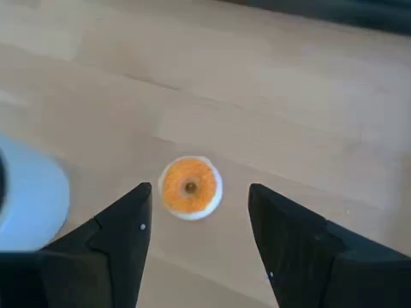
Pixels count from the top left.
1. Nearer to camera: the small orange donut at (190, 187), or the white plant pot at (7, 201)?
The white plant pot
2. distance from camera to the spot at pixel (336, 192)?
20.9 cm
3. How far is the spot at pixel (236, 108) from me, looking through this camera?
23.3 cm
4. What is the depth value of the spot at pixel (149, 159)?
22.8 cm
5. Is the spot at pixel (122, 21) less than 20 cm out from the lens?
No
